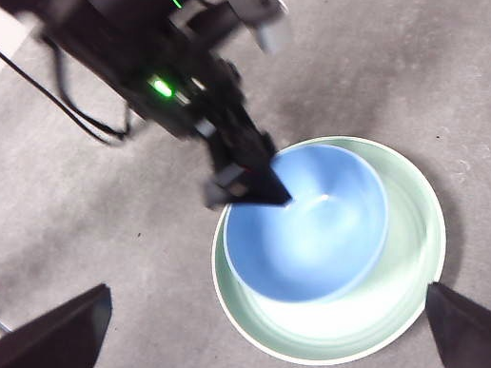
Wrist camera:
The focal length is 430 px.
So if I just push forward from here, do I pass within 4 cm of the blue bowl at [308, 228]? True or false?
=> False.
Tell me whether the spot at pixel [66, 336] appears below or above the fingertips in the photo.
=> Below.
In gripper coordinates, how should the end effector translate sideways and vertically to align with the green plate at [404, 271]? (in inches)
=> right: 4.2; down: 4.3
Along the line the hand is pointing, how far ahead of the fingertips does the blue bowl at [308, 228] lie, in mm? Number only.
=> 247
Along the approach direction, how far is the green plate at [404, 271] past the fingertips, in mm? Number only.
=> 191
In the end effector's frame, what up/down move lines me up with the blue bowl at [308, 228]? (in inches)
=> down: 3.9
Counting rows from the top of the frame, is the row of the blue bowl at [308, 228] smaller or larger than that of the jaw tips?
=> Smaller.
